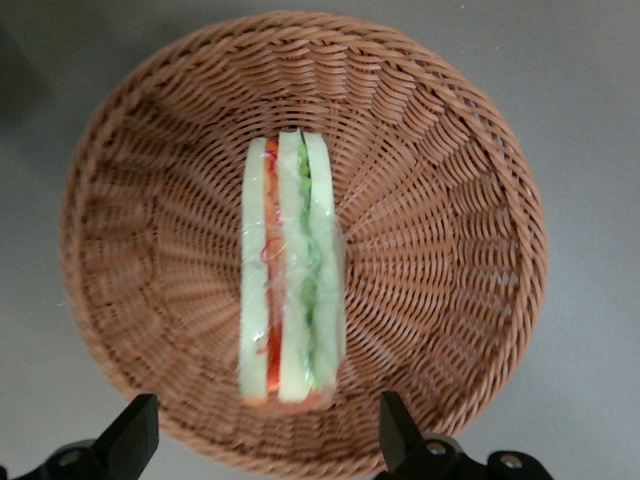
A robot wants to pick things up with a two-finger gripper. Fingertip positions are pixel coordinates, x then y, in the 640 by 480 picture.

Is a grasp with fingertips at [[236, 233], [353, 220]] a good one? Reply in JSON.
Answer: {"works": true}

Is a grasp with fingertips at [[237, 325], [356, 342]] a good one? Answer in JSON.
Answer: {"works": true}

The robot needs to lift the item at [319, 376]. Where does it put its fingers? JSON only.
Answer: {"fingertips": [[231, 264], [361, 268]]}

